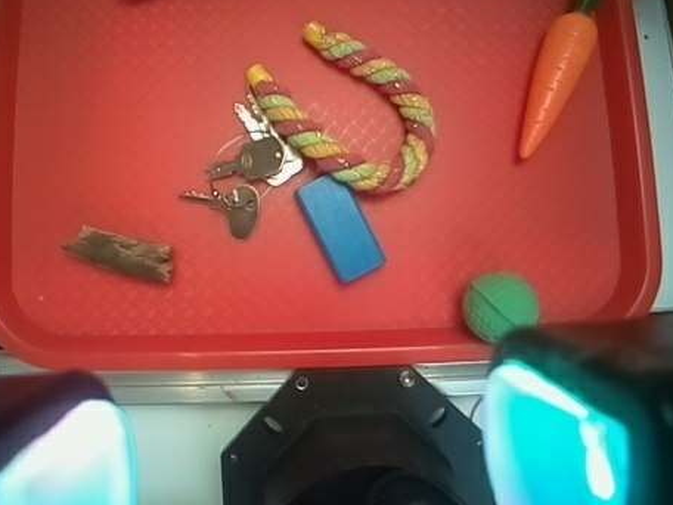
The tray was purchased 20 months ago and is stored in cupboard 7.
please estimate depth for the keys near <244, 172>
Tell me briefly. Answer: Depth: 28.9 centimetres.
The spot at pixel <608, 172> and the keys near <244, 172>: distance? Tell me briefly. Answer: They're about 23.2 centimetres apart.
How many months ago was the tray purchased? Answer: The tray was purchased 20 months ago.
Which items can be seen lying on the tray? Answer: The tray holds a bunch of keys, a twisted multicoloured rope-like item, an orange carrot, a blue block, a green ball and a brown piece of what looks like bark or wood.
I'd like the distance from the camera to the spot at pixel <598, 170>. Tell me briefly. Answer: Somewhere near 31.1 centimetres.
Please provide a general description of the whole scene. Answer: A red tray with a textured surface is viewed from above, with an assortment of small items spread across it, including keys, a carrot, a blue block and a green ball. A twisted, multicoloured item curves in a U shape near the upper middle. Dark parts of the gripper, with bright cyan areas, appear along the bottom of the view.
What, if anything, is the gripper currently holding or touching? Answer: Nothing that can be seen.
